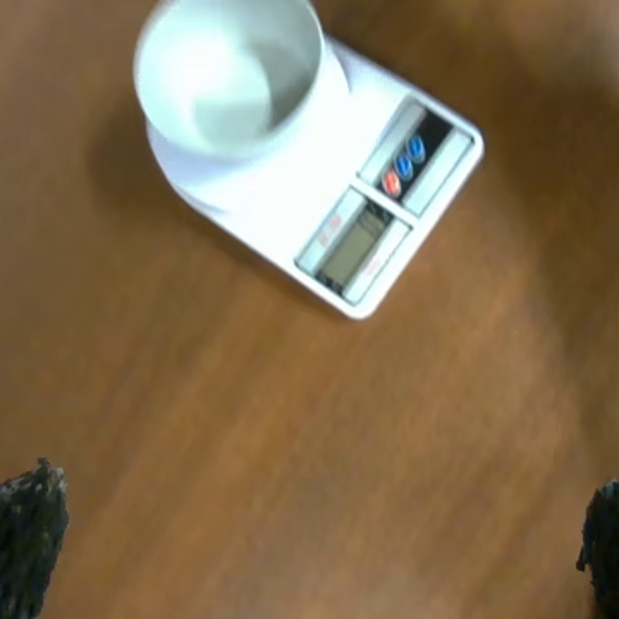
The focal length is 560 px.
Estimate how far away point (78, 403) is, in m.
0.414
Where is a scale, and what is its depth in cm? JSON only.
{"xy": [336, 203], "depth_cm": 38.0}
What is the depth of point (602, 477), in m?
0.350
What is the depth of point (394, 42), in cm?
41.4
